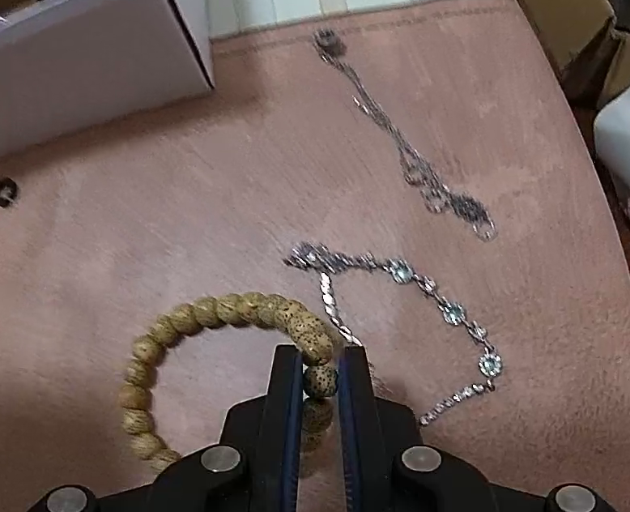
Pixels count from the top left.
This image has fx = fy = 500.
For the spot at pixel (394,74) and the spot at pixel (628,414), which is farther from the camera? Answer: The spot at pixel (394,74).
Quick one: the spot at pixel (261,481) or the spot at pixel (112,326), which is farther out from the camera? Answer: The spot at pixel (112,326).
Camera-to-spot at pixel (244,480) range? Answer: 2.9 in.
Roughly how far is the spot at pixel (112,326) from the spot at pixel (244,480) in the actual scene? Answer: 4.5 in.
Estimate depth: the spot at pixel (32,385). Answer: 6.6 in.
The spot at pixel (82,168) and the spot at pixel (261,481): distance? Answer: 6.5 in.
